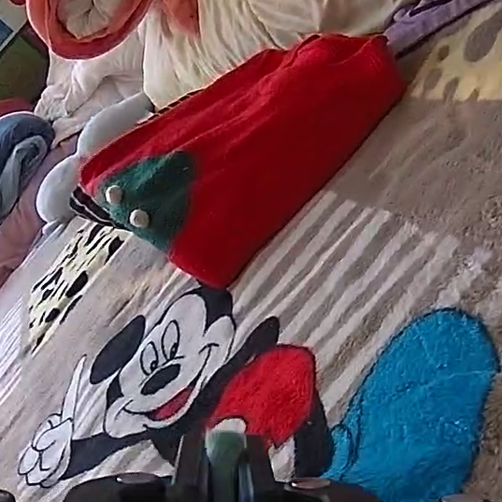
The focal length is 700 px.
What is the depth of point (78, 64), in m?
1.227
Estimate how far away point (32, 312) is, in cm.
83.1
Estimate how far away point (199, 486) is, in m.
0.105
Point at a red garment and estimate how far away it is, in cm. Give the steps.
Location: (216, 171)
Edge pixels: (143, 237), (337, 35)
Apparent size = √((337 − 143)² + (237 − 35)²) = 280 px
Actual size ≈ 19.1 cm
Depth = focal length × actual size / apparent size = 700 × 19.1 / 280 = 47.8 cm
